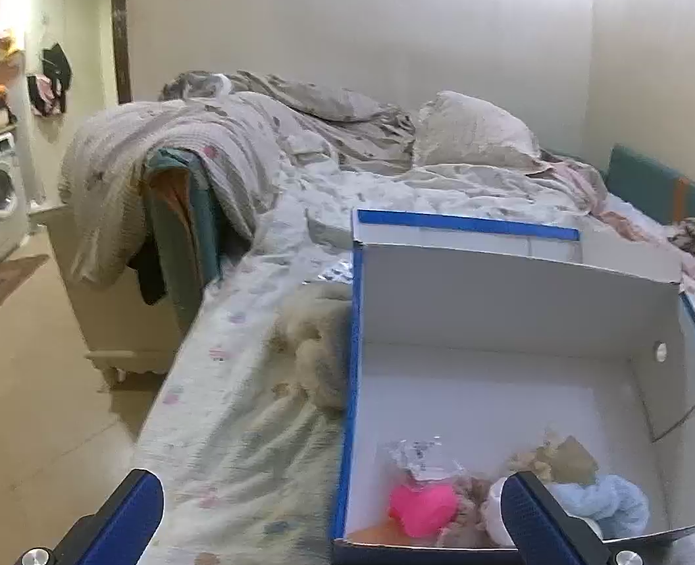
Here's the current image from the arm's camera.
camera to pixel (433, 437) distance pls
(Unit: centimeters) 33.3 cm.
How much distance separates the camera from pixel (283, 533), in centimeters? 26.3 cm.
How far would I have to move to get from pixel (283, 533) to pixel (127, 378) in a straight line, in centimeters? 103.7 cm.
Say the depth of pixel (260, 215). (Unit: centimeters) 68.2 cm.
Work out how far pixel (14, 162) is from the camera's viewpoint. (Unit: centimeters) 209.1 cm.
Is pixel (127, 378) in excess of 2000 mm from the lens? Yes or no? No.
